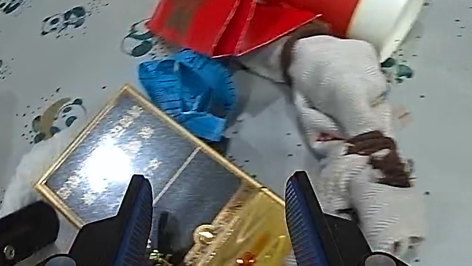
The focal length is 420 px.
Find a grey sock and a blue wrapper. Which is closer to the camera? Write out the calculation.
Grey sock: at (351, 130), depth ≈ 14.7 cm
Blue wrapper: at (189, 90), depth ≈ 18.0 cm
Comparison: 14.7 < 18.0
Closer: grey sock
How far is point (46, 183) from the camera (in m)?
0.138
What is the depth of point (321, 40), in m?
0.165
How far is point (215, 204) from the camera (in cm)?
14.2
